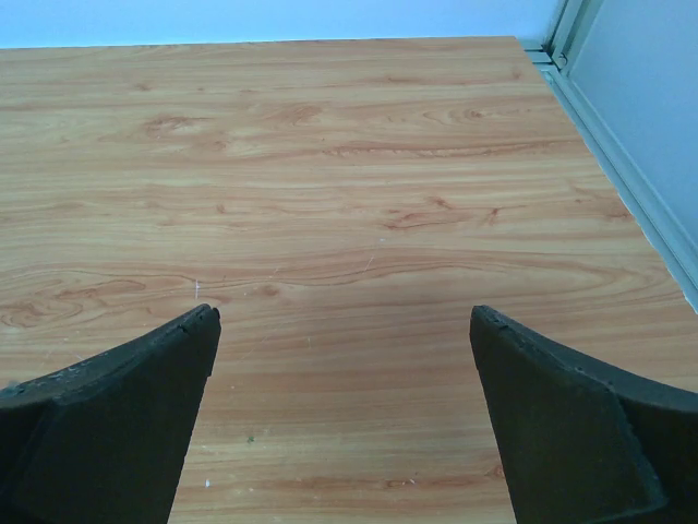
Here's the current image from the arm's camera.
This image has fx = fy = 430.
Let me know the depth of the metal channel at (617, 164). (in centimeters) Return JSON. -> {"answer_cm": 38.7}
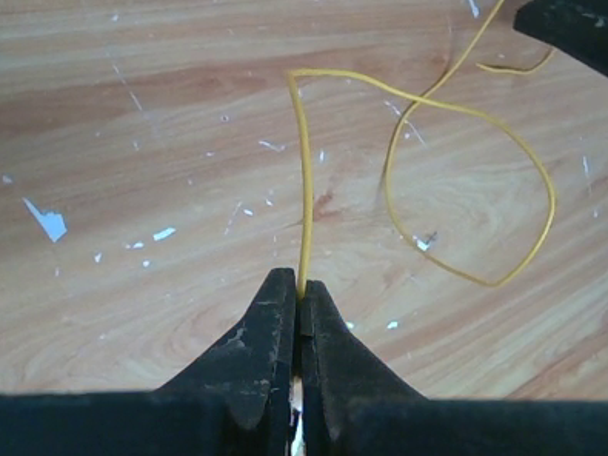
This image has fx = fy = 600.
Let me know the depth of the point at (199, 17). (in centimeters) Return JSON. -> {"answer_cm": 24.2}
